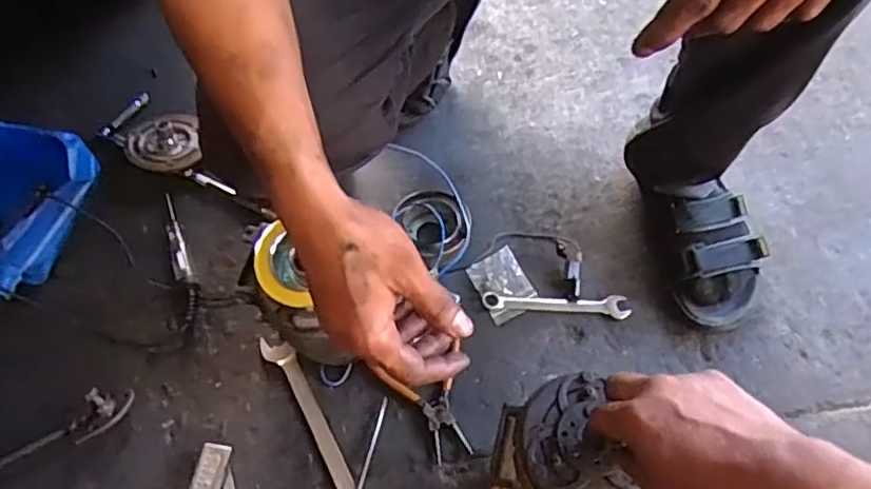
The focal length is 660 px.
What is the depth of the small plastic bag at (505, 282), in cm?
77.7
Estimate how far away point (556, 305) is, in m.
0.762
